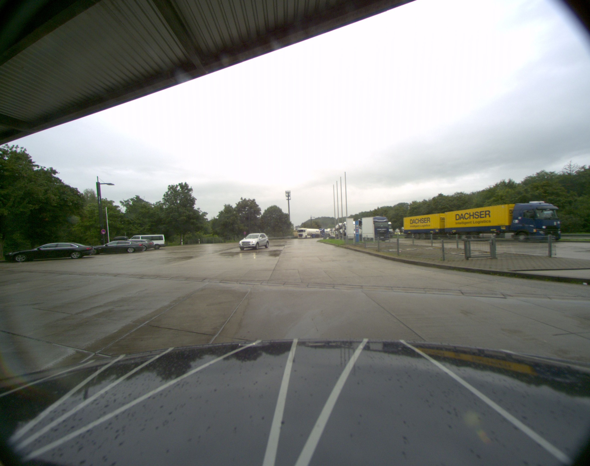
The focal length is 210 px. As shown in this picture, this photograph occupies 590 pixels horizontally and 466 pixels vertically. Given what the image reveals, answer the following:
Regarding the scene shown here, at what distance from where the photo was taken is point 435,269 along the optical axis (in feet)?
27.2

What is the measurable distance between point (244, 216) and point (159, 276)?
51105mm

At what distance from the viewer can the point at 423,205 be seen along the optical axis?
5585cm

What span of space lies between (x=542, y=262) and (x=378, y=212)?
71458 millimetres

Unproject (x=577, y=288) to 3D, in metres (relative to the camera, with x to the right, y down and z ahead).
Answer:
(7.17, 1.35, 5.28)

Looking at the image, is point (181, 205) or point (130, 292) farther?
point (181, 205)

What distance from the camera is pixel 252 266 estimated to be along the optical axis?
35.6 feet

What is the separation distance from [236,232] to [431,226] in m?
43.3

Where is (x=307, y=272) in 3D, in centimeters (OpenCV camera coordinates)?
(48, 156, 878)

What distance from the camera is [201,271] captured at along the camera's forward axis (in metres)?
9.56

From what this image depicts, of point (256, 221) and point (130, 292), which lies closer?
point (130, 292)

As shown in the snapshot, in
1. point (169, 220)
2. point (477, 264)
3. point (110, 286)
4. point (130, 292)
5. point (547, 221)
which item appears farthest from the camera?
point (169, 220)

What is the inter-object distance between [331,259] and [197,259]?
9.33 m

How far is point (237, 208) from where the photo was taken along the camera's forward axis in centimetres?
5613

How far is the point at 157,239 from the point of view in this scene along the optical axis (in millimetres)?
28058

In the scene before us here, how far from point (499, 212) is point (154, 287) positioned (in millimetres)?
31268

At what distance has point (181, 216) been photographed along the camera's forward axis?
41.2 m

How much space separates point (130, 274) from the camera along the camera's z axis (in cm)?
943

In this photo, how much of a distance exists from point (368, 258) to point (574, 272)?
7.59 metres

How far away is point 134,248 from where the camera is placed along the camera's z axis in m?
22.6

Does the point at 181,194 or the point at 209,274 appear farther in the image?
the point at 181,194

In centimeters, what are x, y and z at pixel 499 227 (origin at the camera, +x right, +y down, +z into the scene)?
(2212, -87, 2255)

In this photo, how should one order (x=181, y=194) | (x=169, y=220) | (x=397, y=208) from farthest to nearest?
(x=397, y=208)
(x=181, y=194)
(x=169, y=220)
